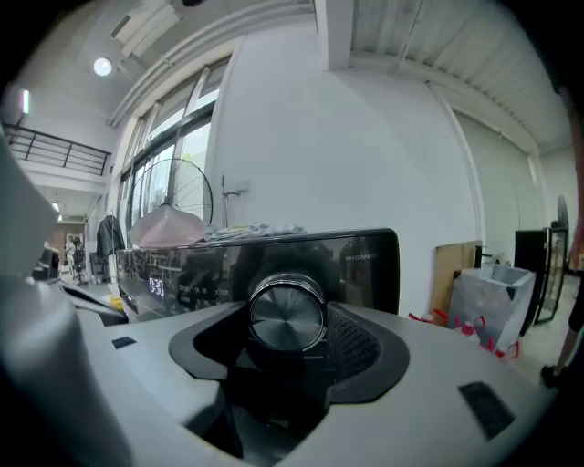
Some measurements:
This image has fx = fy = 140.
The dial near column 286, row 314 appears at a camera distance of 10.2cm.
A straight line from the point at column 197, row 139 to the dial near column 286, row 314 would be 218.1cm long.
The z-distance from the camera to the point at column 207, row 131 is 134.2cm.
In this image, the depth of the point at column 197, row 139 is roughly 137.7cm.
The direct distance between the point at column 297, row 132 and the point at column 207, row 131 works out to 132.0cm.
